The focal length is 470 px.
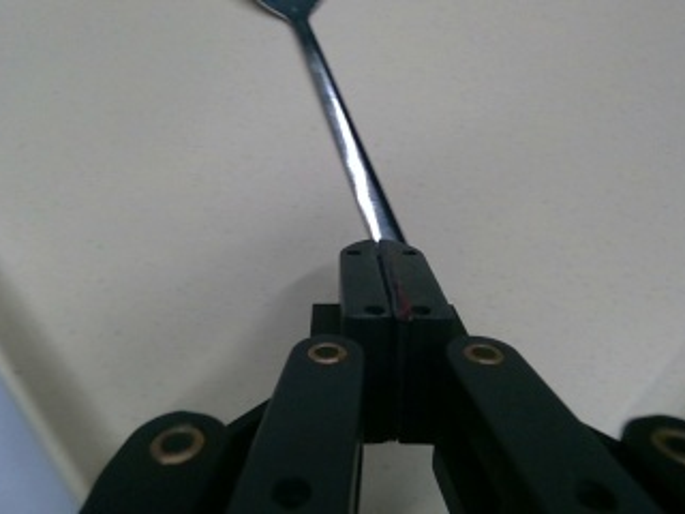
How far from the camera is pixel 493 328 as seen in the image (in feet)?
0.373

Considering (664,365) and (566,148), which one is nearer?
(664,365)

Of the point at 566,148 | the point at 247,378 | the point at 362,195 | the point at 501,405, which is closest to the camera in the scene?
the point at 501,405

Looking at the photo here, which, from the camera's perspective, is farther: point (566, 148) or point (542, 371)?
point (566, 148)

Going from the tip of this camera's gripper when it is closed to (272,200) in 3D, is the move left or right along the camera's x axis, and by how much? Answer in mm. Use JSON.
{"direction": "left", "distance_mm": 26}

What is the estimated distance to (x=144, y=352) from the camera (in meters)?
0.109

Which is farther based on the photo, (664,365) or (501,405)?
(664,365)

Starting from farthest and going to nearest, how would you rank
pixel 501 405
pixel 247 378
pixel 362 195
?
1. pixel 362 195
2. pixel 247 378
3. pixel 501 405

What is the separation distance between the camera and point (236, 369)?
0.104m

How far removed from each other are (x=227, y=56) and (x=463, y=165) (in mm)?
81

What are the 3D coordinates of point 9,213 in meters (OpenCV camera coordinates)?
(-0.087, -0.011, 0.119)

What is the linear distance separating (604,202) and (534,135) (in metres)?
0.029

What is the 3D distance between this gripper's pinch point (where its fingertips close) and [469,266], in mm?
30

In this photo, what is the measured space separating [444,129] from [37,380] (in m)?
0.127

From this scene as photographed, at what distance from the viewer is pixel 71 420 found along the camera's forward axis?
10.0 centimetres

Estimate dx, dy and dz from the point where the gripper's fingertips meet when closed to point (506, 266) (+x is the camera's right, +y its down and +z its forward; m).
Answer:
(0.038, -0.005, 0.016)

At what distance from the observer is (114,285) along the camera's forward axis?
0.114 metres

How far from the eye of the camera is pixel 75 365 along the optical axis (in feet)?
0.347

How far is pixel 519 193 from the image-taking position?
5.45 inches

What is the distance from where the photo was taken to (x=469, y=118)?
147mm

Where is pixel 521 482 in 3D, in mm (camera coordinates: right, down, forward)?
(19, 24, 50)

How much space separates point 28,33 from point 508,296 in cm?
16.5

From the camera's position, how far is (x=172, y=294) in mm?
115

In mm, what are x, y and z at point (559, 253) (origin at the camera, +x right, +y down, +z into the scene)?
(61, -1, 133)

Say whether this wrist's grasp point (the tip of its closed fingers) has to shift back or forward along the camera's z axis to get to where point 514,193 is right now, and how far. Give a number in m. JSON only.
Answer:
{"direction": "forward", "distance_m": 0.025}

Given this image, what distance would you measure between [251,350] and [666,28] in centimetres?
18.7

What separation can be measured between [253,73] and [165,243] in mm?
62
